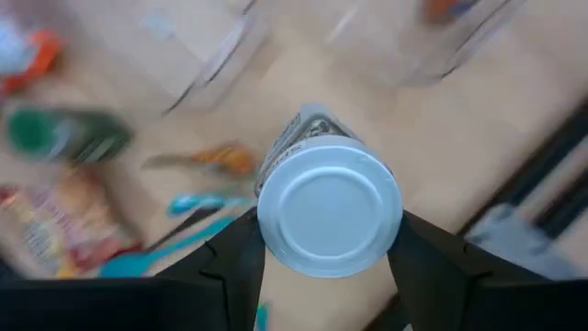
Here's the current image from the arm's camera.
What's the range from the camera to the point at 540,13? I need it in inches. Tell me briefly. The point at 540,13 has a depth from the camera of 12.5 in.
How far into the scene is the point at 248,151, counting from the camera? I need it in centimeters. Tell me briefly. The range from the camera to the point at 248,151 is 34.9 cm.
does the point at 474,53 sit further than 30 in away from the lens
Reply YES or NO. NO
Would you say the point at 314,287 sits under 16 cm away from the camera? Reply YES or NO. NO
